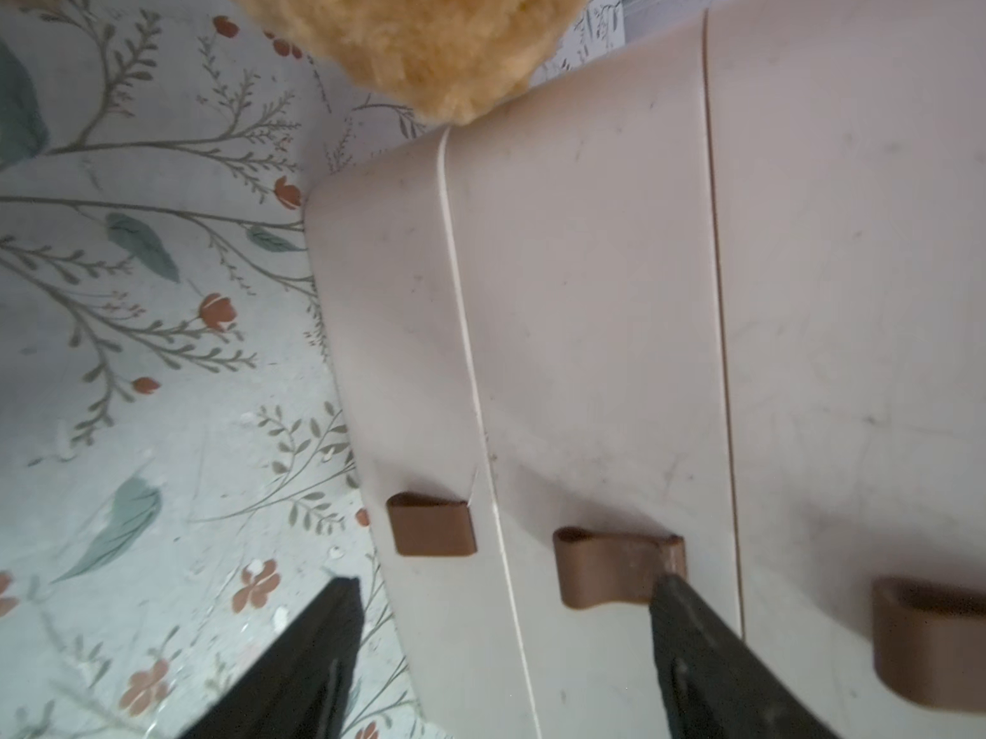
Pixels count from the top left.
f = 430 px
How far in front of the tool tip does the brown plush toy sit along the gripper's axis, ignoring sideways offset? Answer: about 0.049 m
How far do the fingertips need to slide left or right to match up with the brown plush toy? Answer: left by 0.015 m
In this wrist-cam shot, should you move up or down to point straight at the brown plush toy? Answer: up
